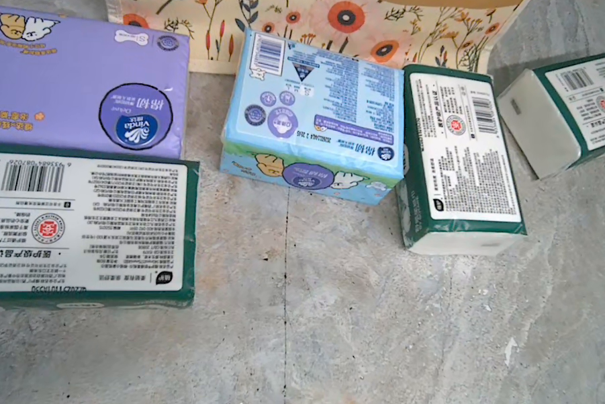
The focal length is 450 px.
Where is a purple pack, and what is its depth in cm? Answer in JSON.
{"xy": [77, 83], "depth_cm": 29.6}
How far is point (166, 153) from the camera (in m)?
0.300
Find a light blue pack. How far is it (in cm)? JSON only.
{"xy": [314, 117], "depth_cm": 33.1}
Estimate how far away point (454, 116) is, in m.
0.364
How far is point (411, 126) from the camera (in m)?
0.360
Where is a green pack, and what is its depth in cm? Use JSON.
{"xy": [68, 229], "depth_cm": 26.3}
